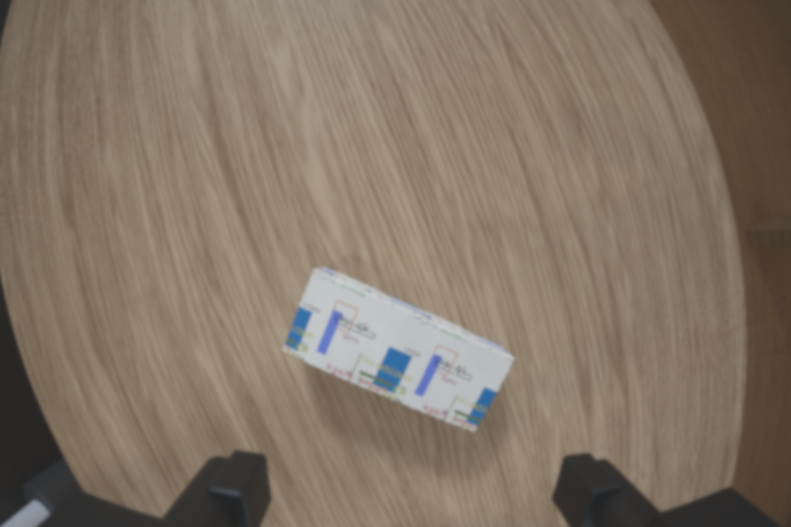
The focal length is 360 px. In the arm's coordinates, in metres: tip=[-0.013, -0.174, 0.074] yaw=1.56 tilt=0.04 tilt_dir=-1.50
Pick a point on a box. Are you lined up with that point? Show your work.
Box: pixel (397, 350)
Where the gripper would land: (406, 353)
Gap right in the picture ~ -0.004 m
Gap up in the picture ~ 0.001 m
Picture right, in the arm's axes = (cos(yaw), sin(yaw)) = (cos(1.56), sin(1.56)) = (0.011, 1.000)
Picture up, in the arm's axes = (-sin(yaw), cos(yaw)) = (-1.000, 0.011)
Move = gap right * picture right + gap up * picture up = -0.004 * (0.011, 1.000) + 0.001 * (-1.000, 0.011) = (-0.001, -0.004) m
Target = tip + move = (-0.013, -0.174) + (-0.001, -0.004) = (-0.014, -0.178) m
Distance to move = sqrt((-0.001)**2 + (-0.004)**2) = 0.004 m
Lined up (within 0.02 m)? 0.004 < 0.02, so yes
